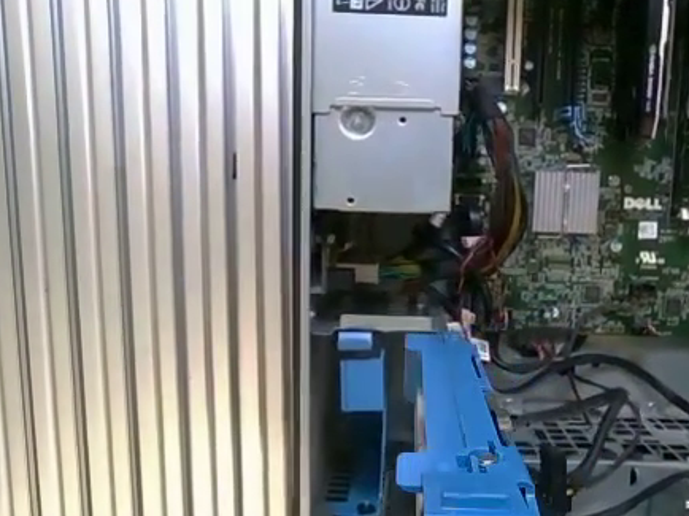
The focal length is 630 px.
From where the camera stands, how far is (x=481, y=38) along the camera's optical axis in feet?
1.407

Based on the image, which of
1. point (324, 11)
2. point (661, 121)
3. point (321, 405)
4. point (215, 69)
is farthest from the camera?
point (215, 69)

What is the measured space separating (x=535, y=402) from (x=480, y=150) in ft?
0.634

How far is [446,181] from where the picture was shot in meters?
0.298

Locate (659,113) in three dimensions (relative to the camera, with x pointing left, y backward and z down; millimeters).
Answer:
(-183, -354, -84)

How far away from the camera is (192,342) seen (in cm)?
50.6

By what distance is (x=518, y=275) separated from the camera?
1.457 feet

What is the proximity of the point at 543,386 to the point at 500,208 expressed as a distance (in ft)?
0.527

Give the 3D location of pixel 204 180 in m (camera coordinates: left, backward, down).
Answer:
(0.106, -0.496, -0.058)

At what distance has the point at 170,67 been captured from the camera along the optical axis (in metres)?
0.489

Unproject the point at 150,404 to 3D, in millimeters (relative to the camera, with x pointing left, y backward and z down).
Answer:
(155, -513, 118)

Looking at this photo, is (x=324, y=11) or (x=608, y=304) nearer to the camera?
(x=324, y=11)

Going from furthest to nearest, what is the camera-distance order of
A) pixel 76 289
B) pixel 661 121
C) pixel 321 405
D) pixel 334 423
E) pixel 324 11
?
pixel 76 289 → pixel 661 121 → pixel 334 423 → pixel 321 405 → pixel 324 11

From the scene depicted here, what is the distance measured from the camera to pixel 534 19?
0.425 m

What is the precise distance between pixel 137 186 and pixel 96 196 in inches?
1.50

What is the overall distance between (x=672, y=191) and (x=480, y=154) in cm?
14.0

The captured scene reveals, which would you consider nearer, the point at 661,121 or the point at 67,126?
the point at 661,121

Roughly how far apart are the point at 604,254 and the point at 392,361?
0.656 feet

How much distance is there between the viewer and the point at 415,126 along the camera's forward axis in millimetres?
297

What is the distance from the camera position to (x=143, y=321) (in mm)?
509

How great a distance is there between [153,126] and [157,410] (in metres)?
0.222

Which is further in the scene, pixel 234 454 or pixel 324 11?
pixel 234 454

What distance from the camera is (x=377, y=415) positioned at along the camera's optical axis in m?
0.372
